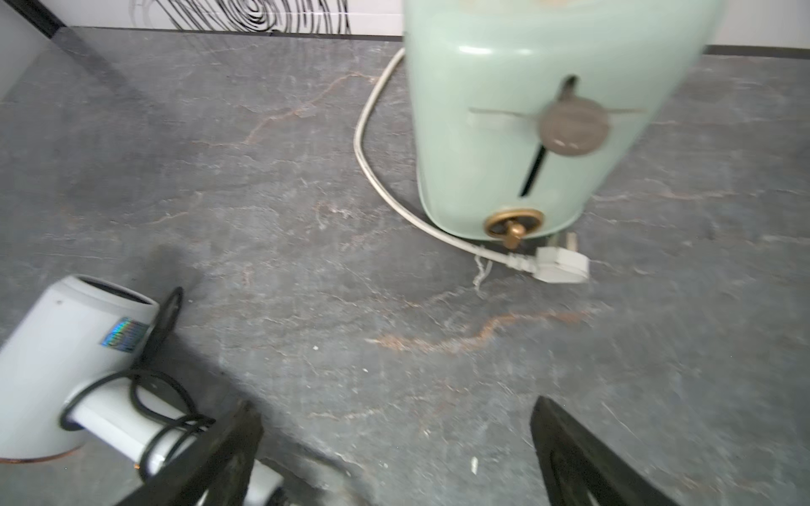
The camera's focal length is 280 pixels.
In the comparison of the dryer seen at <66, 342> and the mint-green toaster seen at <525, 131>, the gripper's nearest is the mint-green toaster.
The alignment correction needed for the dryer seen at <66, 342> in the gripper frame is 23.8 cm left and 5.7 cm down.
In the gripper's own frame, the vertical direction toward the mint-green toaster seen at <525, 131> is up.
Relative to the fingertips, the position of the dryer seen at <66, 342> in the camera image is higher.
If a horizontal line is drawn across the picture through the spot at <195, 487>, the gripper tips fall above it.
